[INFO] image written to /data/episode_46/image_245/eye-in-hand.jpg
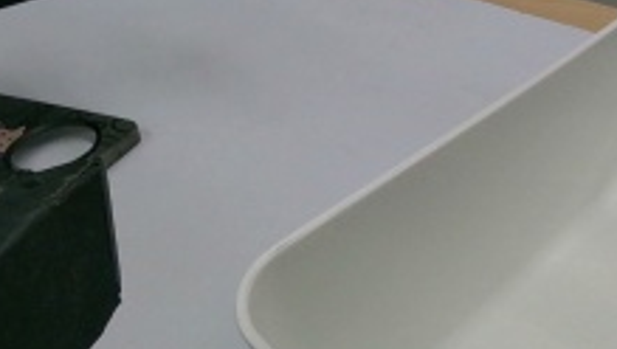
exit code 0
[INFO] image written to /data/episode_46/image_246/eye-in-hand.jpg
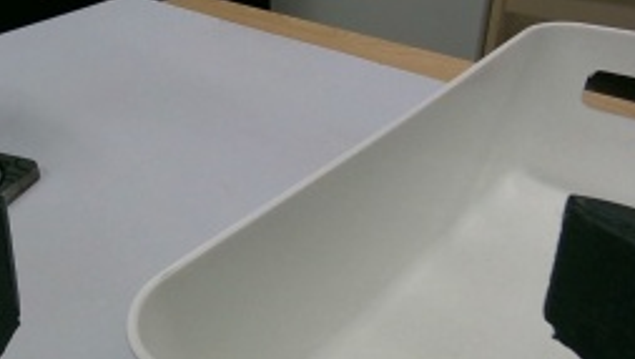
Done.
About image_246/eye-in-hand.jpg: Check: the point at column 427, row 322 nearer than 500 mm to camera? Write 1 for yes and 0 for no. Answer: 1
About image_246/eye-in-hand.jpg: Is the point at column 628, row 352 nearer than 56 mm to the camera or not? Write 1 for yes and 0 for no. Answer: 0
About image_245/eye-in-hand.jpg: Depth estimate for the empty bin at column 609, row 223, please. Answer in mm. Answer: 271 mm
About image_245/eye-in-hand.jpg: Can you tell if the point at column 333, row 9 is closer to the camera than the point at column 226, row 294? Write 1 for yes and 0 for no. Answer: 0
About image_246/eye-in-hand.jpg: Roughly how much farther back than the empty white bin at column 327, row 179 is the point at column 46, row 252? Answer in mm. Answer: 96 mm
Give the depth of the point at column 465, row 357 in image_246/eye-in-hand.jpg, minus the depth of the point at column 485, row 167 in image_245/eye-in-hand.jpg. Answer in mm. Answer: 36 mm
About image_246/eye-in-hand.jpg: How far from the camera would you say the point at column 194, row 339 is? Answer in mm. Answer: 167 mm
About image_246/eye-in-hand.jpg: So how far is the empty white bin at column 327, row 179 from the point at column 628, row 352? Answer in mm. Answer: 116 mm
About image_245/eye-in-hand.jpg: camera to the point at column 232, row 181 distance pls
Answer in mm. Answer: 339 mm
